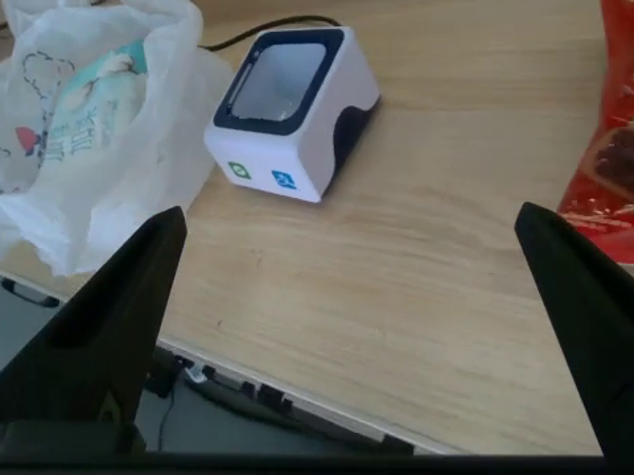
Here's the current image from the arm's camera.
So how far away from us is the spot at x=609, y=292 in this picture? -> ~8.9 cm.
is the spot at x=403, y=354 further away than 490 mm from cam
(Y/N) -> N.
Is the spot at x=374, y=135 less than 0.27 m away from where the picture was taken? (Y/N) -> N.
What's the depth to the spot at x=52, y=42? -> ~47.7 cm.
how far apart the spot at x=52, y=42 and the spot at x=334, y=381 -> ~48.1 cm.
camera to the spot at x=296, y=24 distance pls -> ~47.6 cm.
